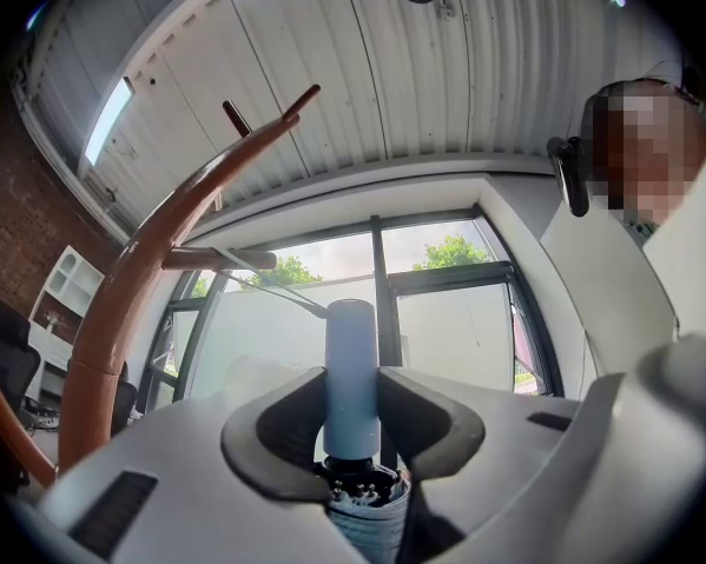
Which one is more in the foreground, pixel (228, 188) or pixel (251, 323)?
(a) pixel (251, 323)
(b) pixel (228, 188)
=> a
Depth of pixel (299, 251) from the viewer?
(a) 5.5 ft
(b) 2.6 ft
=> a
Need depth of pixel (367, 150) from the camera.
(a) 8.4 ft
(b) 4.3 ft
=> b
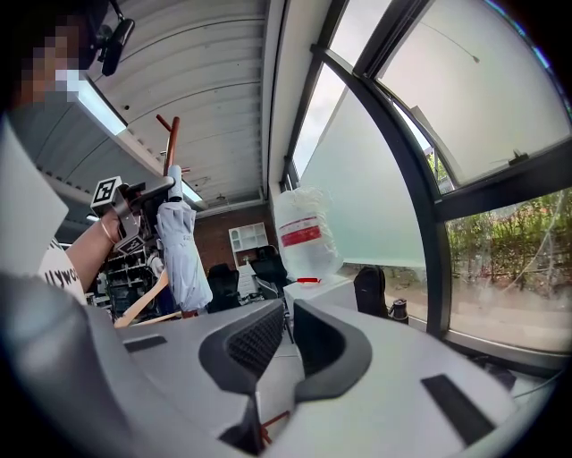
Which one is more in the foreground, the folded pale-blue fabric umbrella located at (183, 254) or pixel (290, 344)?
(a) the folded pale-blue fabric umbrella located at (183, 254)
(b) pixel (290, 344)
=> a
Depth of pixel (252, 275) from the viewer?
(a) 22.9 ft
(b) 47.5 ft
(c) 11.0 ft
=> c
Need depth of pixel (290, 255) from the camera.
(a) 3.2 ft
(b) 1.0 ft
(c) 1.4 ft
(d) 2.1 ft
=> d
